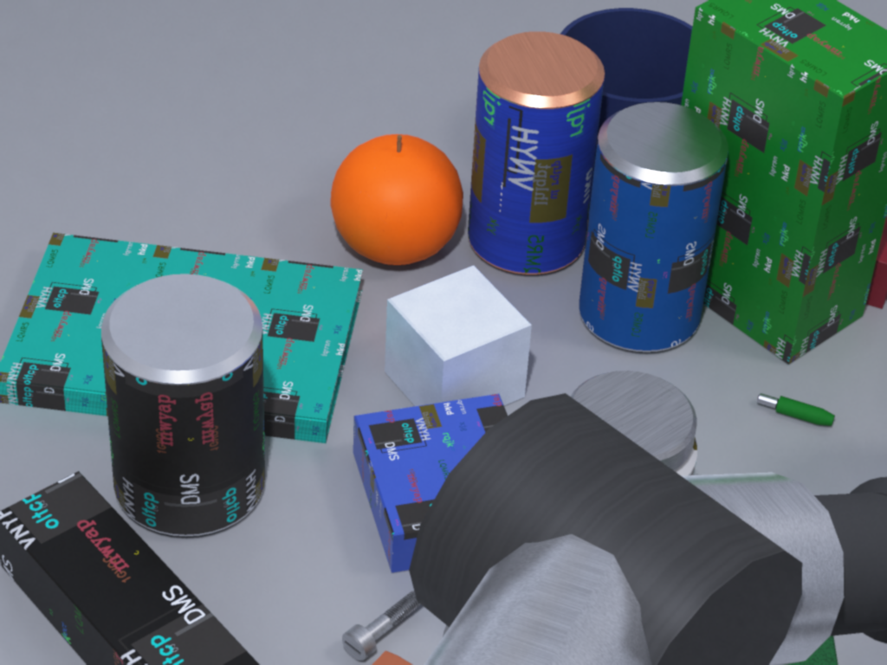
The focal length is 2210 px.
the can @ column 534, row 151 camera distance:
1.15 m.
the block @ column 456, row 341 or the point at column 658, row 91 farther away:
The point at column 658, row 91.
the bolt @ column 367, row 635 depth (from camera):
1.01 m.
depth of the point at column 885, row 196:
1.14 m.
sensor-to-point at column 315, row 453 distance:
1.11 m.
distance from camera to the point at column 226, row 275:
1.18 m.
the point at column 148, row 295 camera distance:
1.03 m.
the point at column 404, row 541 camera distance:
1.04 m.
